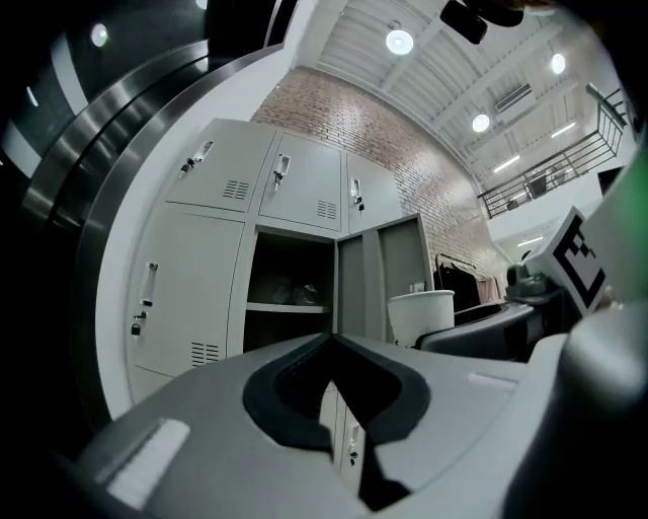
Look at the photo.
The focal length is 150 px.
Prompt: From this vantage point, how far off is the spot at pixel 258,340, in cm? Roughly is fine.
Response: around 60 centimetres

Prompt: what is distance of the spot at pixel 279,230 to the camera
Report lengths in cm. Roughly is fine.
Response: around 42 centimetres

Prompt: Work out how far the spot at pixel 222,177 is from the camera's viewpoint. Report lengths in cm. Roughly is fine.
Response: around 38 centimetres

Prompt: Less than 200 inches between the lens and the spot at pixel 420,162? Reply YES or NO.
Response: YES

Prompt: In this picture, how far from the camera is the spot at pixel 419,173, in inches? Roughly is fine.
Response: around 66 inches

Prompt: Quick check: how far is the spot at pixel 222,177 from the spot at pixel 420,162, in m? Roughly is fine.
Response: around 2.47 metres

